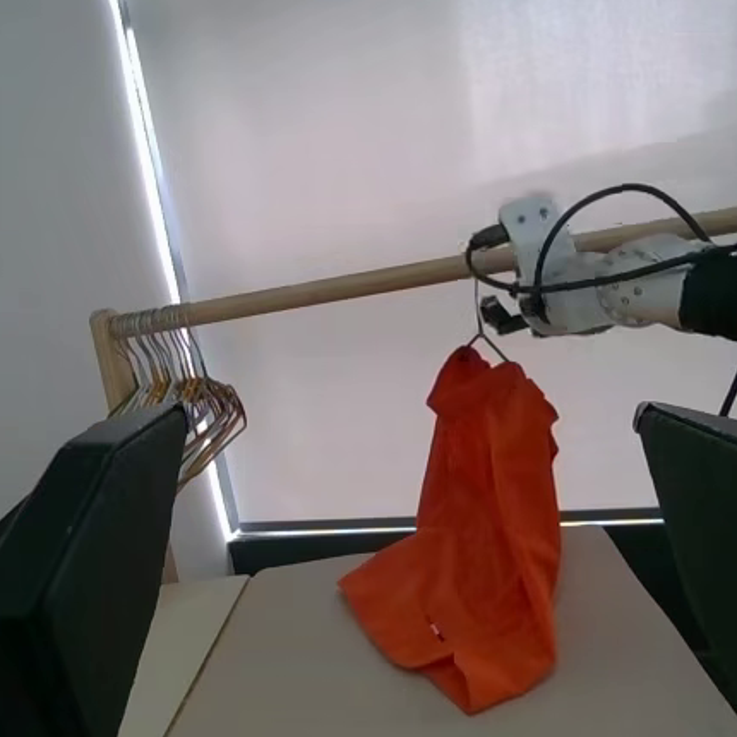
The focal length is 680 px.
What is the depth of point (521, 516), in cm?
60.4
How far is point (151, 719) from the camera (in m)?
0.553
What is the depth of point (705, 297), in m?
0.414
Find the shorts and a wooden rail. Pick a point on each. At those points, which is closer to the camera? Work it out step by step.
Shorts: pixel (472, 545), depth ≈ 66.2 cm
Wooden rail: pixel (367, 285), depth ≈ 77.8 cm
Depths: 66.2 < 77.8
Closer: shorts
